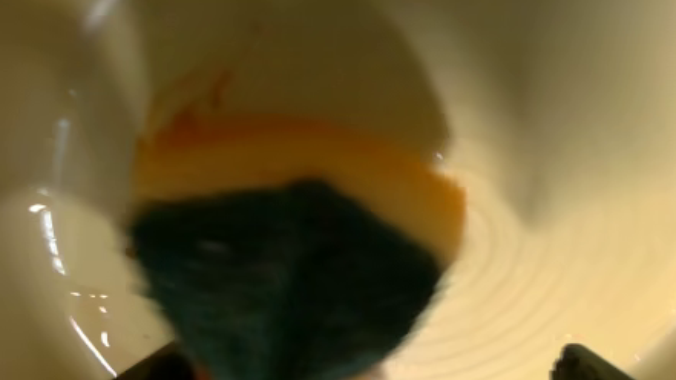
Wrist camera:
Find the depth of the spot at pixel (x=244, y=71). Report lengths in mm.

~87 millimetres.

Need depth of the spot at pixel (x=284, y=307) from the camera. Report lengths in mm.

~74 millimetres.

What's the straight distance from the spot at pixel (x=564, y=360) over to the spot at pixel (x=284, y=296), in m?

~0.055 metres.

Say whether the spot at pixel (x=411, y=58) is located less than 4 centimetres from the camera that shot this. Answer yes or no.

No.

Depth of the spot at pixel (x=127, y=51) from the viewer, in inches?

~3.2 inches.

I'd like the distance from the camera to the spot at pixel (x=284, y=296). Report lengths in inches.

~2.9 inches.

